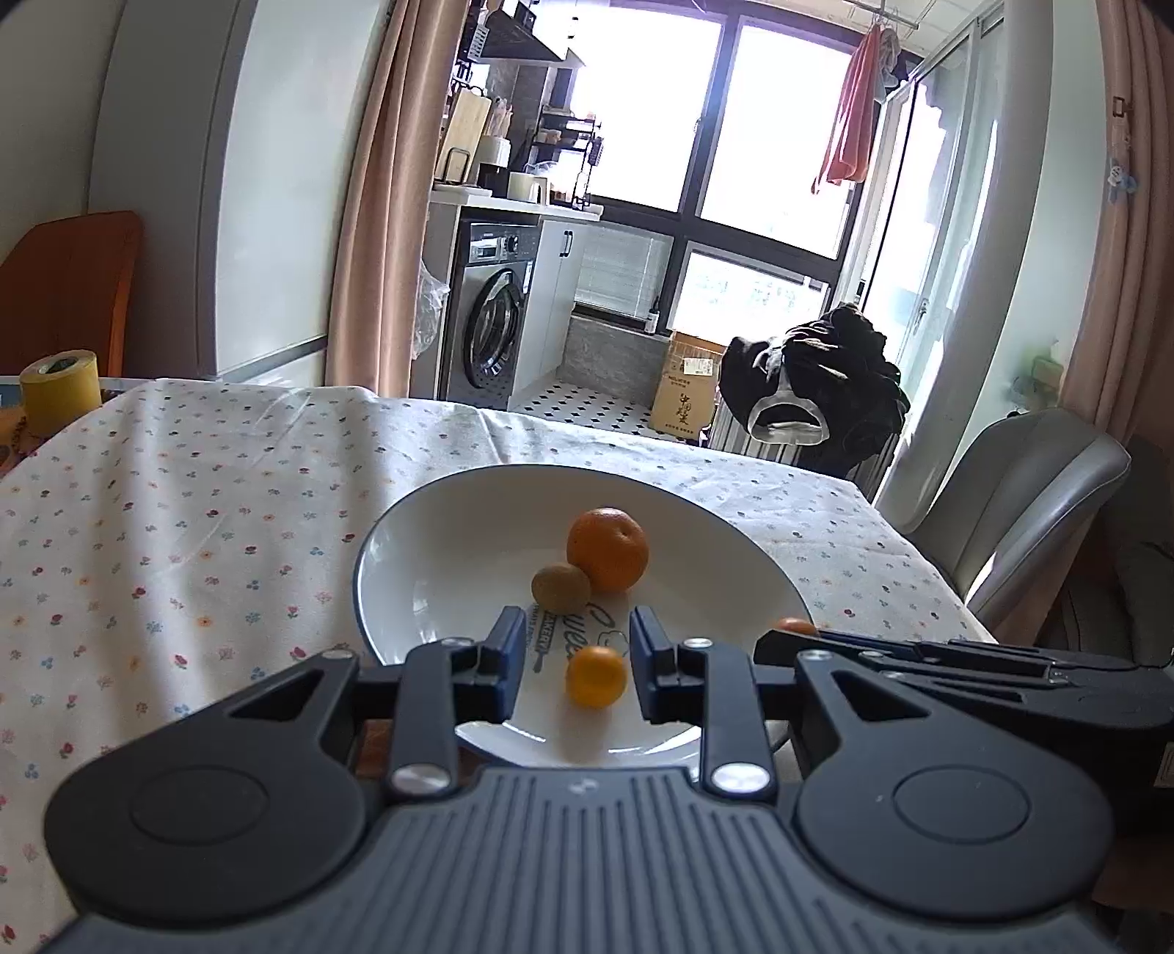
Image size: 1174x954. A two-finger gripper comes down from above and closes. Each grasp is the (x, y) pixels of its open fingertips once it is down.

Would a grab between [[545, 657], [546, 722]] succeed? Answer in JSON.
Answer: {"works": false, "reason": "slips"}

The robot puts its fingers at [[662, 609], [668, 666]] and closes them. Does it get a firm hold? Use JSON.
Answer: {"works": false, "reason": "misses"}

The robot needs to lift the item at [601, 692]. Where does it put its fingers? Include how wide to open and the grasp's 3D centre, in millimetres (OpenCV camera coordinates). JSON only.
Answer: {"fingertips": [[510, 663], [674, 710]], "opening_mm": 72, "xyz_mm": [5, 83, 218]}

